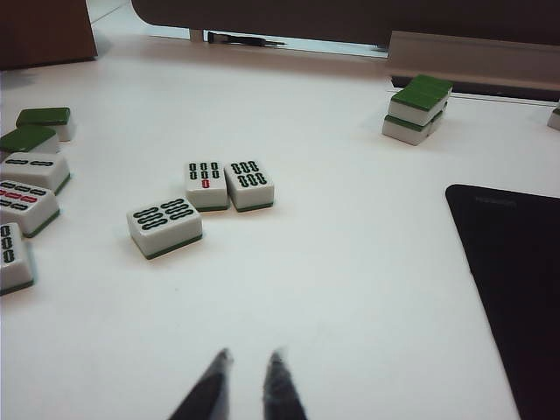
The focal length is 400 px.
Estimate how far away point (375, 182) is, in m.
0.378
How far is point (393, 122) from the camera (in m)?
0.445
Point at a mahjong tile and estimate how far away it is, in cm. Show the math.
Position in the image: (162, 227)
Edges: (132, 238), (198, 212)
Apparent size = √((198 - 132)² + (238 - 212)²) = 71 px
Real size ≈ 4.8 cm
Distance = focal length · real size / apparent size = 400 · 4.8 / 71 = 27.0 cm
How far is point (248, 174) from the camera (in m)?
0.329
